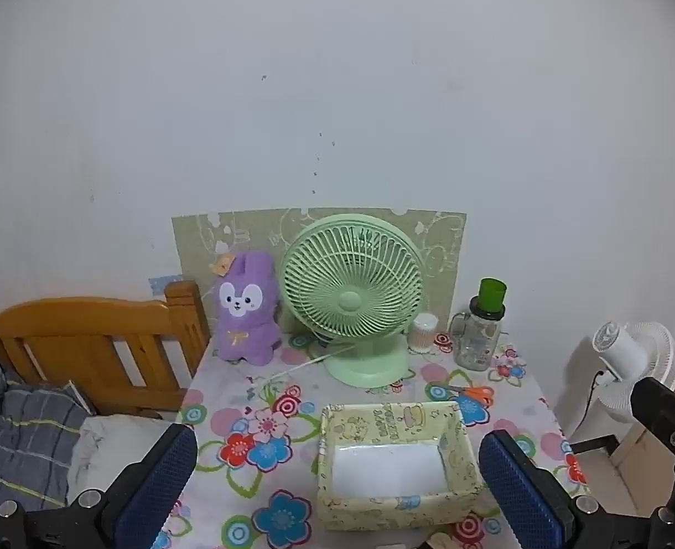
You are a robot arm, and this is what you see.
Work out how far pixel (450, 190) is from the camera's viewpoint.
Estimated at 645 mm.
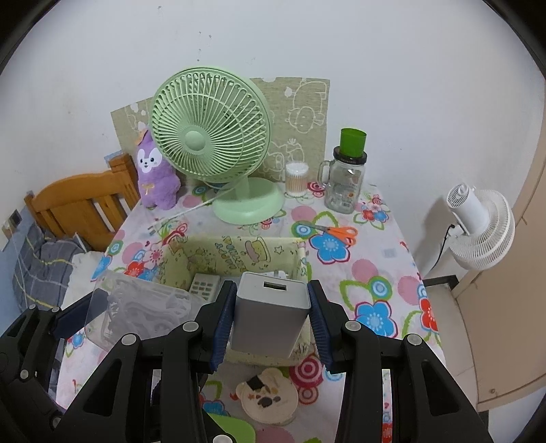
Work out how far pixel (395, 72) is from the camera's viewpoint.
Estimated at 337 mm.
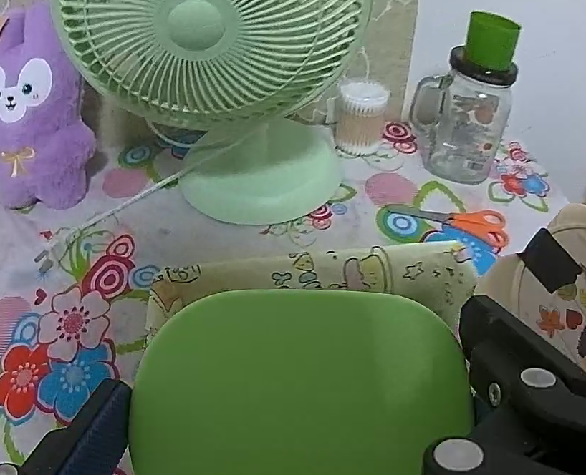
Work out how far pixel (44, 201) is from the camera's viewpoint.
Estimated at 441 mm.
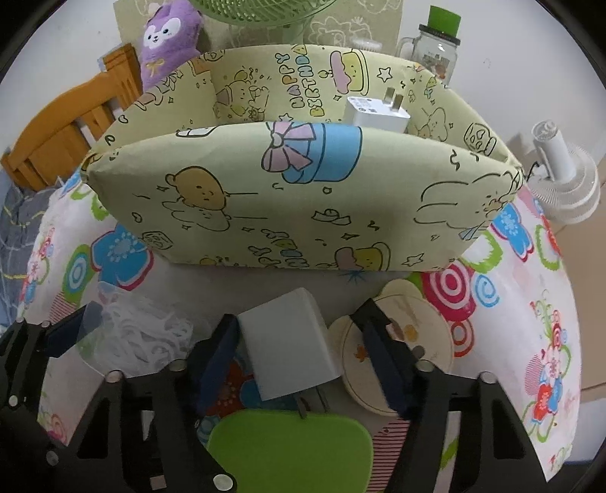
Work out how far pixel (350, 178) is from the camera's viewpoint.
Estimated at 71 mm.
